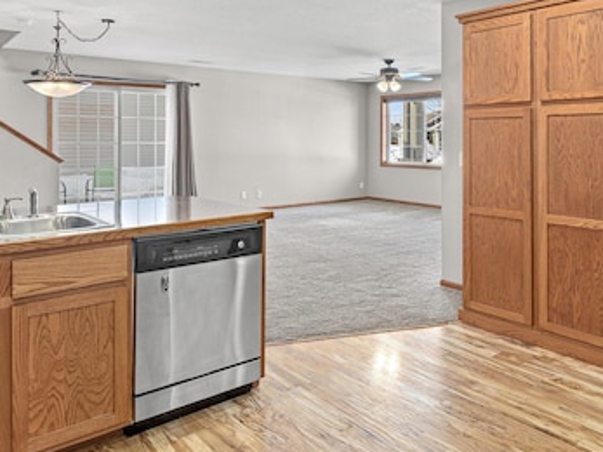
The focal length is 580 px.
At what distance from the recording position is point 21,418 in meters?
2.14

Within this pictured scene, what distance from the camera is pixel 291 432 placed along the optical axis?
8.34ft

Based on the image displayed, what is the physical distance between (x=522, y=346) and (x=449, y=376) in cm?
72

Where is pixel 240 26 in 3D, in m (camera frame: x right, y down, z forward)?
(-0.61, -2.01, 5.73)

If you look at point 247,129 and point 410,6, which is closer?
point 410,6

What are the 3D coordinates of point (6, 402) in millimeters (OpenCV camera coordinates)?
(-1028, 610, 2100)

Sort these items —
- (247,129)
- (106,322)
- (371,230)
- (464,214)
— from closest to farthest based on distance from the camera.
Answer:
(106,322) < (464,214) < (371,230) < (247,129)

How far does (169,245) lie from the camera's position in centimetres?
244

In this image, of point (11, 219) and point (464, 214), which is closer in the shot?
point (11, 219)

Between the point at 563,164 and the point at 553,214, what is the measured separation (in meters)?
0.31

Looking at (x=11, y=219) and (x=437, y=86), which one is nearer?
(x=11, y=219)

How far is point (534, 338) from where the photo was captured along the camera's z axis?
3.58 metres

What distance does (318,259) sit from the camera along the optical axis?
6.02 m

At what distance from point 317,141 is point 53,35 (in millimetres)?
5433

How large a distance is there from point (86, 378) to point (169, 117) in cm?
694

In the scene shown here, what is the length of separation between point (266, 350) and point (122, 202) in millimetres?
1215

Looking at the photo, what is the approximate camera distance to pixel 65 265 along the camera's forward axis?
218 centimetres

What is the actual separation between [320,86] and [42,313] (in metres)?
9.23

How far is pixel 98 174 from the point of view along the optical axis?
26.9ft

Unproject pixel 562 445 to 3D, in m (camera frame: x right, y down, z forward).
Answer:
(1.07, 0.89, 2.41)

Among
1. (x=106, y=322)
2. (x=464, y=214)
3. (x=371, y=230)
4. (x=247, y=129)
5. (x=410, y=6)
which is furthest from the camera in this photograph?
(x=247, y=129)

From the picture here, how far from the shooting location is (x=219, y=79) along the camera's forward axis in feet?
30.6

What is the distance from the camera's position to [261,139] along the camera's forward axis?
33.1 feet
